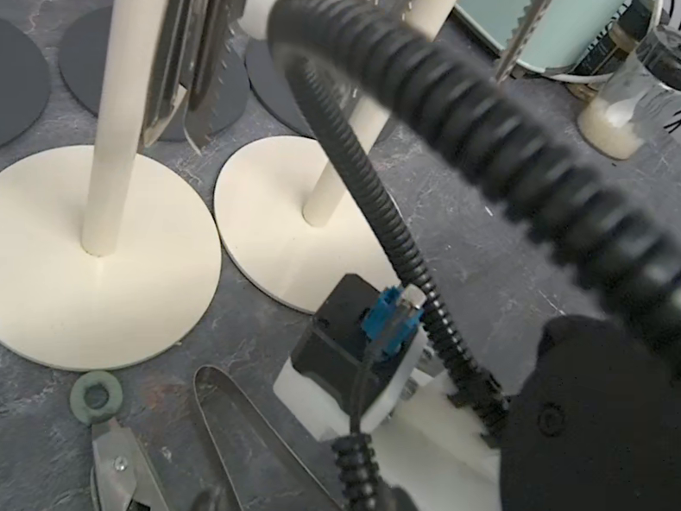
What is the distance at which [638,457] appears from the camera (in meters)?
0.112

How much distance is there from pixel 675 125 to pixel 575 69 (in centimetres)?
18.3

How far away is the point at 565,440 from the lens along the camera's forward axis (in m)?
0.123

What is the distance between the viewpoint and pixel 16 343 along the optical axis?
0.274 m

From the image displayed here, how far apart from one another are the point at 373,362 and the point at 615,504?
3.79 inches

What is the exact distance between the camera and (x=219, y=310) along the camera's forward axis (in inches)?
13.09

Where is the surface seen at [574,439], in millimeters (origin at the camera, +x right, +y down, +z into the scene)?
(45, 33, 122)

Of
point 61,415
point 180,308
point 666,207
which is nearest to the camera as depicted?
point 61,415

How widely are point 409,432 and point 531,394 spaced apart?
81 millimetres

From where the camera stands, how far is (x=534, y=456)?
0.418 feet

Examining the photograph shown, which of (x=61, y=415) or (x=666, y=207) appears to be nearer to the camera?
(x=61, y=415)

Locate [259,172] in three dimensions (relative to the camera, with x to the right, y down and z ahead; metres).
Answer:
(-0.058, -0.056, 0.396)

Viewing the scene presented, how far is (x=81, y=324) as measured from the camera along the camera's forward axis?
0.958ft

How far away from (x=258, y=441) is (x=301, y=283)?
3.71 inches

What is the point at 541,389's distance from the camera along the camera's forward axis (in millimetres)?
130

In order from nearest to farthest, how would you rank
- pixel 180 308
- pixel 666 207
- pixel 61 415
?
pixel 61 415
pixel 180 308
pixel 666 207

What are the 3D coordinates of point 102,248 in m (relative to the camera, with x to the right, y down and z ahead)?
(-0.131, -0.005, 0.310)

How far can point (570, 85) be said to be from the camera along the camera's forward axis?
2.092 feet

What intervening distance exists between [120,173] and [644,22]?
53.4 centimetres

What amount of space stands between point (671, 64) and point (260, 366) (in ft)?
1.462

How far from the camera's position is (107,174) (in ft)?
0.873
